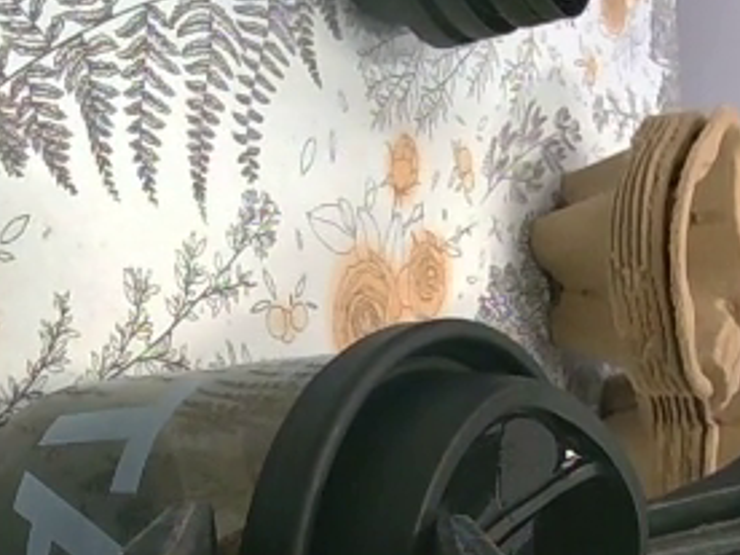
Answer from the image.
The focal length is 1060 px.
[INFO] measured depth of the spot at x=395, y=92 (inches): 13.8
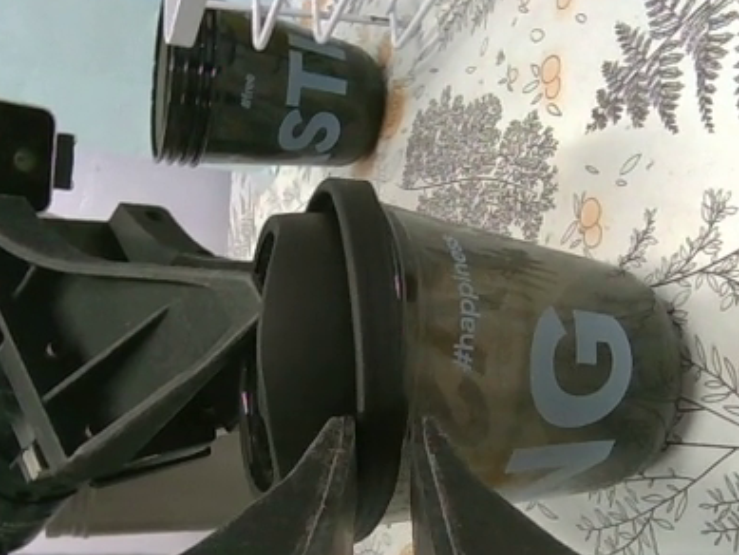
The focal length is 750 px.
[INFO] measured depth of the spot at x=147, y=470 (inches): 9.8
